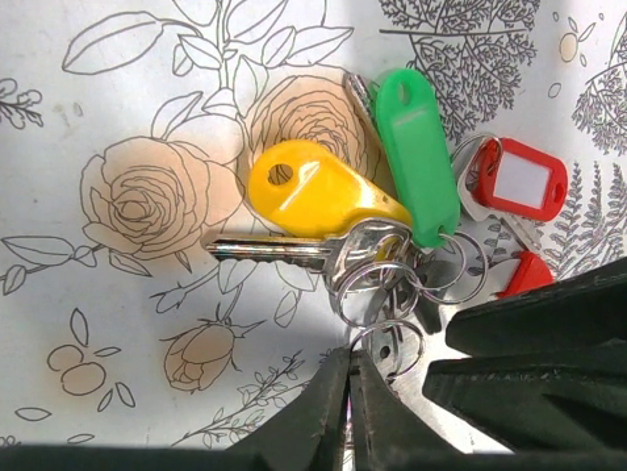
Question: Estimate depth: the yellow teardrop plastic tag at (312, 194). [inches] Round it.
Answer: approx. 5 in

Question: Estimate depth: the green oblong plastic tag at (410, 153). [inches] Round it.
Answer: approx. 5 in

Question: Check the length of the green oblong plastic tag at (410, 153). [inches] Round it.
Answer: approx. 2 in

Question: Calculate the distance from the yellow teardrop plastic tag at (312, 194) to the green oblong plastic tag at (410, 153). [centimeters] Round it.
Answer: approx. 3 cm

